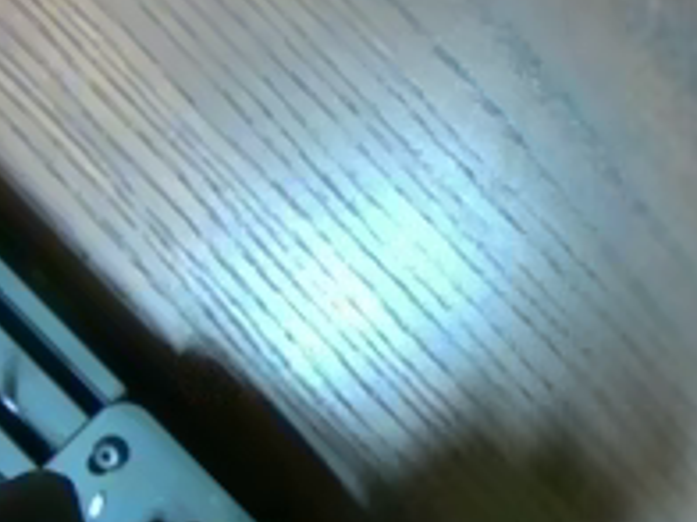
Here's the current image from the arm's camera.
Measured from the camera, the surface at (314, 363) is fourteen inches away.
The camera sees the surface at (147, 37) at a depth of thirteen inches.
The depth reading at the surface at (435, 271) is thirteen inches.
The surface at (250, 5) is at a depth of thirteen inches.
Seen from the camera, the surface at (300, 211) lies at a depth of thirteen inches.
